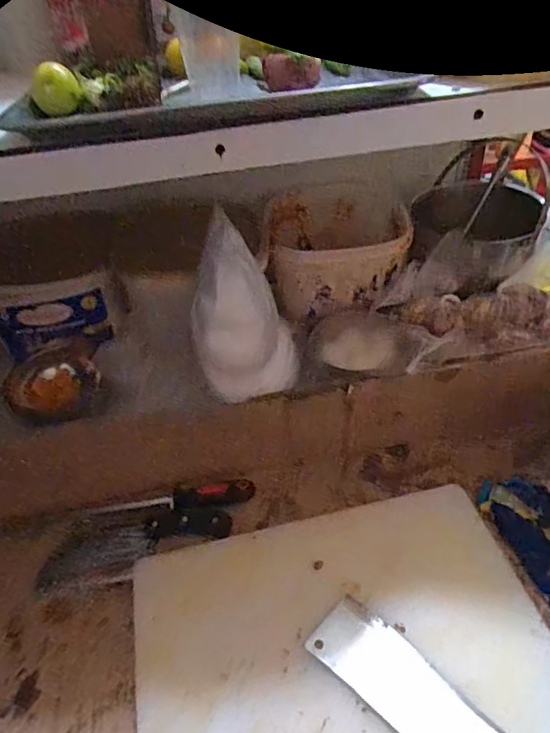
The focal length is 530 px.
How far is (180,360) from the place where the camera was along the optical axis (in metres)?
0.89

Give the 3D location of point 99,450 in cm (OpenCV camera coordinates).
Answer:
(-24.5, 11.7, 74.4)

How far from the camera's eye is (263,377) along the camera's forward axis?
2.263 feet

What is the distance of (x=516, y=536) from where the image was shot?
0.67 meters

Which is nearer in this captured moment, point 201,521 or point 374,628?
point 374,628

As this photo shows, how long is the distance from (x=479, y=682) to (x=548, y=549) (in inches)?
7.58

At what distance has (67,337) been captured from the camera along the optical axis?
822 millimetres

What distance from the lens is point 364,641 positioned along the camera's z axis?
0.57 metres

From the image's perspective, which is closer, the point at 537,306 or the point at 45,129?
the point at 45,129

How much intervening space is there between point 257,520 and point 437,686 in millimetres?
291

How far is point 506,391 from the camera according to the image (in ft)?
2.49

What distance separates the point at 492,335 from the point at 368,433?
22.6cm

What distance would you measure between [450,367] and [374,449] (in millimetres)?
159

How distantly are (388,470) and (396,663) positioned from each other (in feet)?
0.90

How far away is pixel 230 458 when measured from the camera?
715 mm

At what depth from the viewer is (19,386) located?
73.4 cm

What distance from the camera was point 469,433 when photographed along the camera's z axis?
768 mm

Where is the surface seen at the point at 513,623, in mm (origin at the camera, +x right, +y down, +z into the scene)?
(259, 279, 578)

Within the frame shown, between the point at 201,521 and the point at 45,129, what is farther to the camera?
the point at 201,521

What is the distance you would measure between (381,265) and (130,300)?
377mm

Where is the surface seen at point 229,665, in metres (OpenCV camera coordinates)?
(-0.047, 0.311, 0.554)

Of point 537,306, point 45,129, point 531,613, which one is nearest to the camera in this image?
point 45,129

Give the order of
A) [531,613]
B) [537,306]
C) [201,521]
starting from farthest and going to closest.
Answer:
[537,306], [201,521], [531,613]
